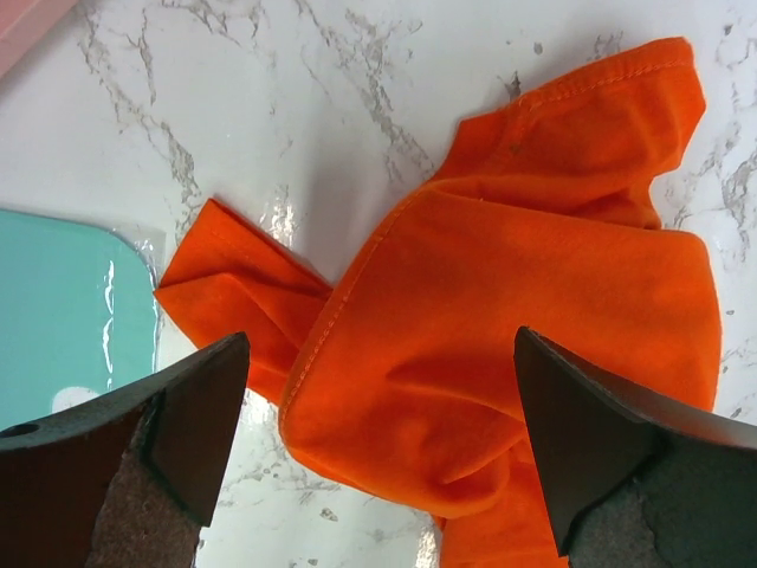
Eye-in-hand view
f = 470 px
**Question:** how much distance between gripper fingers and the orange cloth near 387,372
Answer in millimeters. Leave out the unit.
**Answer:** 32

